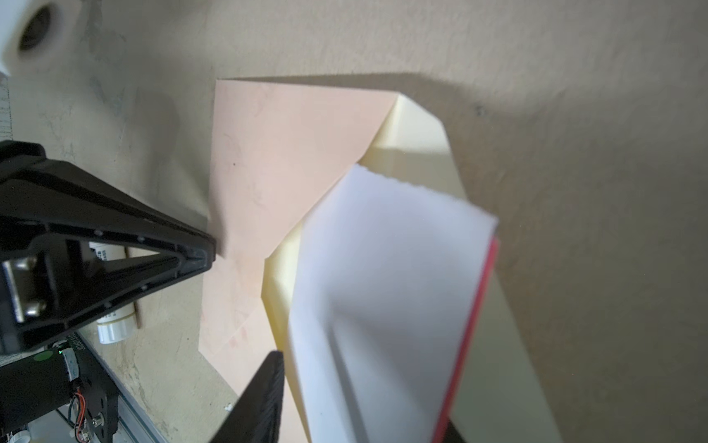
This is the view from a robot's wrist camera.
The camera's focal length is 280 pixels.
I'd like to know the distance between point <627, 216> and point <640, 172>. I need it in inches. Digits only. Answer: 0.4
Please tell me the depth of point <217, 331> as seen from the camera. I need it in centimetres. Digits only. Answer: 17.1
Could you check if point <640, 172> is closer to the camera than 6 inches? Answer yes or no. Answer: Yes.
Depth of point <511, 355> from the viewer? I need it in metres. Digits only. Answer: 0.092
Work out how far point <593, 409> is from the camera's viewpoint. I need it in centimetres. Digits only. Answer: 8.5
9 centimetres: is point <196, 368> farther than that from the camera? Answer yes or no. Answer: Yes.
